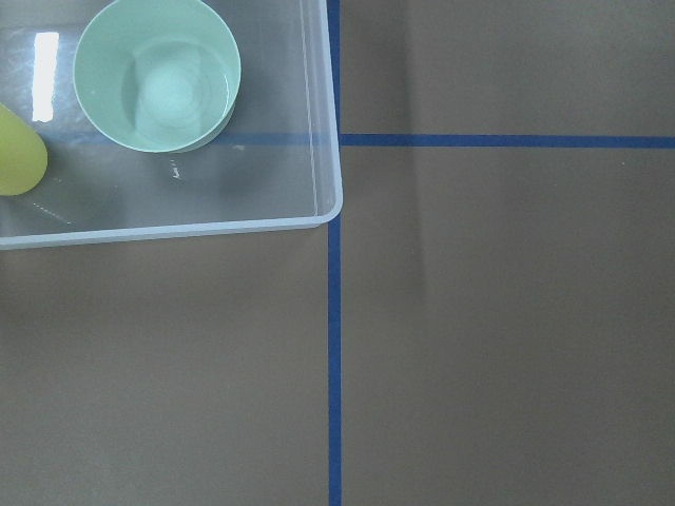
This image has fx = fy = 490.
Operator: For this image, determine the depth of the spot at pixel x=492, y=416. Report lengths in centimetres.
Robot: Roughly 39.0 cm.
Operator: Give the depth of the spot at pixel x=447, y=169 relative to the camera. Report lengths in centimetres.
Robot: Looks like 39.9 cm.
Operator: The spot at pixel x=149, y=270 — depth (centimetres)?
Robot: The camera is 38.7 cm from the spot at pixel x=149, y=270.
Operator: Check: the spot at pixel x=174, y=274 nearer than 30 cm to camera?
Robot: Nope
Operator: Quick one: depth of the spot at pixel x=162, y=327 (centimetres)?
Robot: 38.5 cm, roughly.
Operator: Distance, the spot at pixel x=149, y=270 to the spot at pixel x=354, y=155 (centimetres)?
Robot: 18.7 cm or so.
